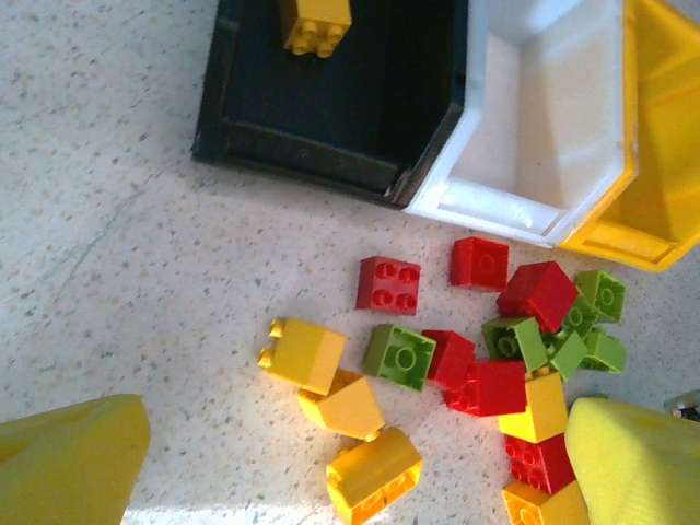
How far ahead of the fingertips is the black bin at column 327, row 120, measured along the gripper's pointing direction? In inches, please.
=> 8.1 inches.
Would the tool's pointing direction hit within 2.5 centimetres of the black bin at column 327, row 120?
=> Nope.
